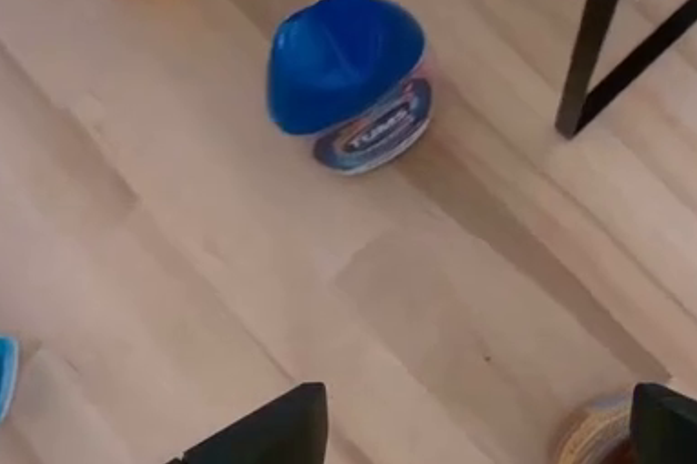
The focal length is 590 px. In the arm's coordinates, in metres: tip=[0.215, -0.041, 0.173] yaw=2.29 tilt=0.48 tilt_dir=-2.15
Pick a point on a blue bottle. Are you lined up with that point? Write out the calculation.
Blue bottle: pixel (348, 79)
Where the gripper would land: (503, 377)
Gap right in the image ≈ -0.055 m
Gap up in the image ≈ 0.113 m
Image right, in the arm's axes = (cos(yaw), sin(yaw)) = (cos(2.29), sin(2.29)) = (-0.659, 0.752)
Image up, in the arm's axes = (-sin(yaw), cos(yaw)) = (-0.752, -0.659)
Move = gap right · image right + gap up · image up = -0.055 · (-0.659, 0.752) + 0.113 · (-0.752, -0.659) = (-0.049, -0.116) m
Goal = tip + move = (0.215, -0.041) + (-0.049, -0.116) = (0.166, -0.157) m
Distance to move = √((-0.049)² + (-0.116)²) = 0.126 m
Lined up (within 0.02 m)? 0.126 ≥ 0.02, so no
